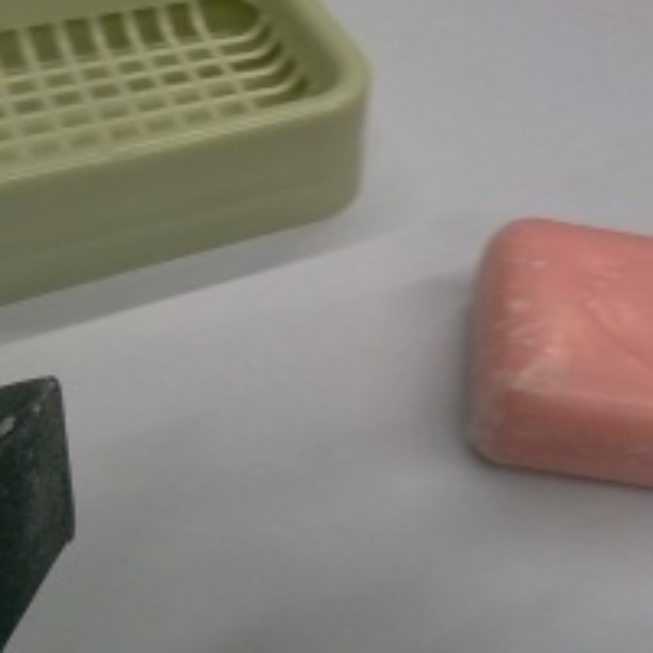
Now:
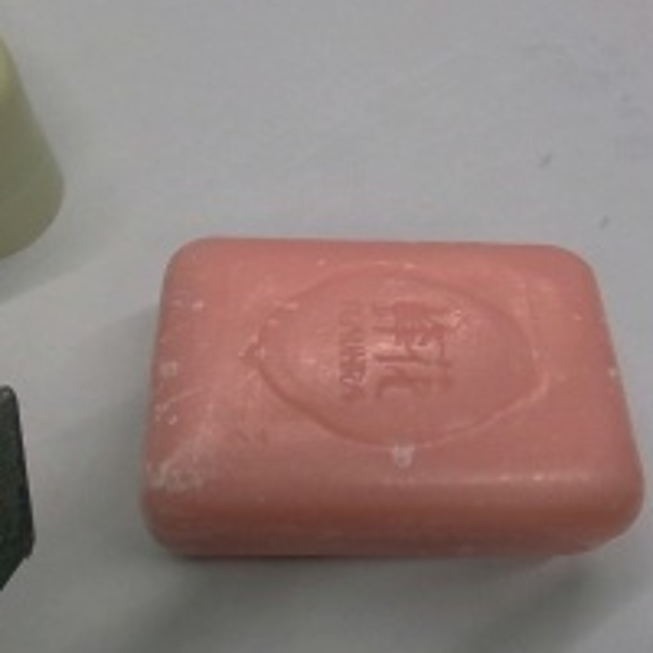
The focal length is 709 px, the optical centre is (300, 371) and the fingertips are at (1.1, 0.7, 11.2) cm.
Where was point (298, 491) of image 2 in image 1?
[627, 408]
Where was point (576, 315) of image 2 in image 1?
out of view
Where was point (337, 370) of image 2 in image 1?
out of view
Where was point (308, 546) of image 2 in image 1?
[605, 465]
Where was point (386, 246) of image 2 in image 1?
out of view
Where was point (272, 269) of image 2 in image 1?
[592, 247]
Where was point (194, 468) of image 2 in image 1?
[550, 378]
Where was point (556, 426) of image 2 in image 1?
out of view
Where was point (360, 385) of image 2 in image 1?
out of view
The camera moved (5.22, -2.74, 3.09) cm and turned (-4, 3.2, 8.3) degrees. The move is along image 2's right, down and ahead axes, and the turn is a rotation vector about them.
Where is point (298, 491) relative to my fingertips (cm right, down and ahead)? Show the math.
Match in image 1: (627, 408)
Lens distortion: small
Corrected for the turn = (627, 408) rotated by (4, -3.2, -8.3) degrees = (579, 315)
Disparity in x = 579 − 298 = 281 px
Pixels from centre = 579 − 300 = 279 px
Depth = (focal length × move right − pixels from centre × move ahead) ÷ disparity = (709 × 5.22 − 279 × 3.09) ÷ 281 = (3700.98 − 862.11) ÷ 281 = 2838.87 ÷ 281 = 10.1 cm
Right of the camera = (x − centre x) × depth ÷ focal length = (298 − 300) × 10.1 ÷ 709 = 0.0 cm
Down from the camera = (y − centre y) × depth ÷ focal length = (491 − 371) × 10.1 ÷ 709 = 1.7 cm
Offset = (right, down, depth) − fingertips = (0.0, 1.7, 10.1) − (1.1, 0.7, 11.2) = (-1.1, 1.0, -1.1) cm
Between the fingers? yes
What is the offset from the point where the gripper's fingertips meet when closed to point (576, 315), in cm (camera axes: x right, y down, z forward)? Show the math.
Match in image 1: out of view, so can't triangulate
Estimated depth ≈ 11.5 cm
Right of the camera = (x − centre x) × depth ÷ focal length = (576 − 300) × 11.5 ÷ 709 = 4.5 cm
Down from the camera = (y − centre y) × depth ÷ focal length = (315 − 371) × 11.5 ÷ 709 = -0.9 cm
Offset = (right, down, depth) − fingertips = (4.5, -0.9, 11.5) − (1.1, 0.7, 11.2) = (3.4, -1.6, 0.3) cm
Between the fingers? maybe
